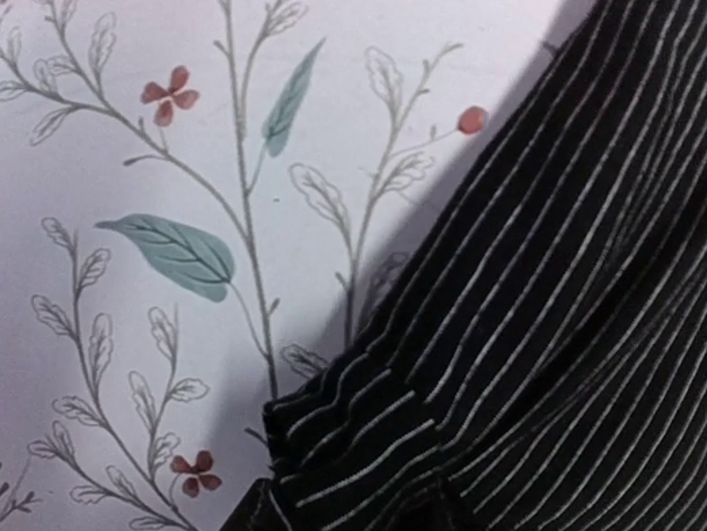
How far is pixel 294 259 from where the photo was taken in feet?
0.32

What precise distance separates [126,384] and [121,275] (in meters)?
0.03

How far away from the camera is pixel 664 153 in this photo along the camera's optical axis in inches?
3.31

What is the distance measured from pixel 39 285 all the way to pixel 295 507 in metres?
0.08

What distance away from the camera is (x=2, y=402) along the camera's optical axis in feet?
0.31

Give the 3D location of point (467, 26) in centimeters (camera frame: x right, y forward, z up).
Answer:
(2.7, 9.7, 5.7)

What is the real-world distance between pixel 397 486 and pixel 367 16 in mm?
100

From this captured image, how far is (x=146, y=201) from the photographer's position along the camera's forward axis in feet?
0.31

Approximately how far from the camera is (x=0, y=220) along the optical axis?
9.5 cm

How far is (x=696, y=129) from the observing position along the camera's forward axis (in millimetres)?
84

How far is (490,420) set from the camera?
8.2cm

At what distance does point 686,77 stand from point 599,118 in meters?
0.03

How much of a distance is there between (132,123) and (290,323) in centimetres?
5.9

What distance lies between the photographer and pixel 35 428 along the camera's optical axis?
0.09 metres

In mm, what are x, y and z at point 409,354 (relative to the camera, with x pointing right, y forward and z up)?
(11, 85, -17)

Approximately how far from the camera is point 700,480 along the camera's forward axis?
0.09 meters

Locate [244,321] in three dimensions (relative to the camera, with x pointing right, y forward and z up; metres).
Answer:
(-0.023, 0.096, -0.012)

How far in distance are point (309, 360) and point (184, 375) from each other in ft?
0.09
